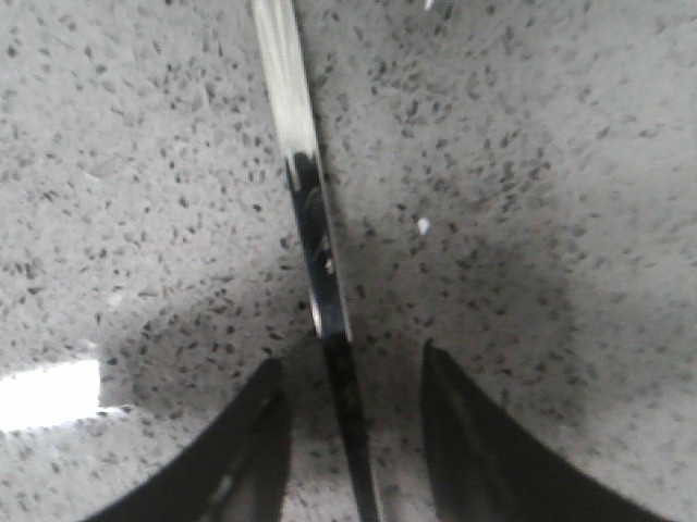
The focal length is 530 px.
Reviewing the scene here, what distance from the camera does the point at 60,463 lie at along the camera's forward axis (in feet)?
0.407

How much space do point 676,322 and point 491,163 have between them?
6.2cm

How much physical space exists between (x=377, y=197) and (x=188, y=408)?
6.6 cm

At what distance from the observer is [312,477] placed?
12.9 centimetres

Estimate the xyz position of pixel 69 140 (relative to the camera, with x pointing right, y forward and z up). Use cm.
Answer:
(-6.0, 11.8, 2.4)

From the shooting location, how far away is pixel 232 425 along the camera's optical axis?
8.6 centimetres

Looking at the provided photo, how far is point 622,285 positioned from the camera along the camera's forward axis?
5.19 inches

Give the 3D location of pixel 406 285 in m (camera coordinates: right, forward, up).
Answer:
(0.015, 0.127, -0.009)

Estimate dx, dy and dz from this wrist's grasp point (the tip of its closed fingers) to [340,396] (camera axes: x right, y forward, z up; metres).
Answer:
(-0.004, 0.011, -0.003)

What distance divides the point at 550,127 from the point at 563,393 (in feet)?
0.212

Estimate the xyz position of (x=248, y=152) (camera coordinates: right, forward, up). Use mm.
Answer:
(-22, 122, 22)

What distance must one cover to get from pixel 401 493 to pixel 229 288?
2.56 inches

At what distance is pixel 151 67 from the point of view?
118 mm

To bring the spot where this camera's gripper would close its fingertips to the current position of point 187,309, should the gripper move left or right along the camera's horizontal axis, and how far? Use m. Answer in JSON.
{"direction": "left", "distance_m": 0.039}

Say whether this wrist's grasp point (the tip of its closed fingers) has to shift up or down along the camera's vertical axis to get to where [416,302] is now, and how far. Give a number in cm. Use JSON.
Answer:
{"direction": "up", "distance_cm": 1.9}

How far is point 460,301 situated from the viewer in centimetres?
12.9

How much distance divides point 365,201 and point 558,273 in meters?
0.050

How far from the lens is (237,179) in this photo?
12.2 cm

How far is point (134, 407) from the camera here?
0.408 feet

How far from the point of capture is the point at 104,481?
0.411ft

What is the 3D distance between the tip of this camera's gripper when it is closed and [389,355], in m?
0.016

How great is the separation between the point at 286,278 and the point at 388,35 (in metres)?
0.060
